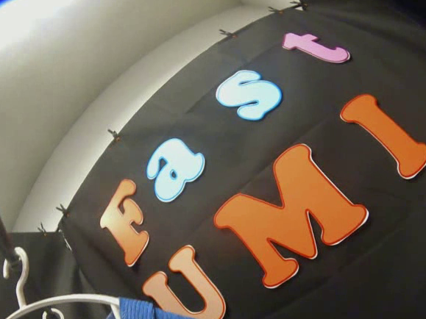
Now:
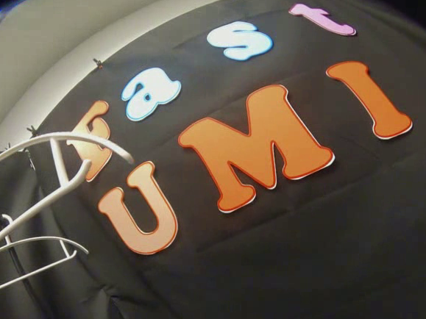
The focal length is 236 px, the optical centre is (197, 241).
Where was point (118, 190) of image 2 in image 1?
[161, 274]
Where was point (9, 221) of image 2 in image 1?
[57, 312]
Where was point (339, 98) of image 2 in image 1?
[359, 144]
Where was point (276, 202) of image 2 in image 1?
[319, 270]
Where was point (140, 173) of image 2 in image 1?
[181, 258]
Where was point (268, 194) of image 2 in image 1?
[311, 264]
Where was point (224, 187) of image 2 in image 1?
[267, 264]
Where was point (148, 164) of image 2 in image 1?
[188, 248]
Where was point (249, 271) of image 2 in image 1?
out of view
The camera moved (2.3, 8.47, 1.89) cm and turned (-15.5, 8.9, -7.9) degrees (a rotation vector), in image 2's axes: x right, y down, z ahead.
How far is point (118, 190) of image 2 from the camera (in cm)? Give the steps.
In image 1: (161, 274)
Lens distortion: too large to triangulate
Estimated depth ≈ 78.2 cm
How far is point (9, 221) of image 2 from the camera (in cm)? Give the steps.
In image 1: (57, 312)
Lens distortion: too large to triangulate
Estimated depth ≈ 45.6 cm
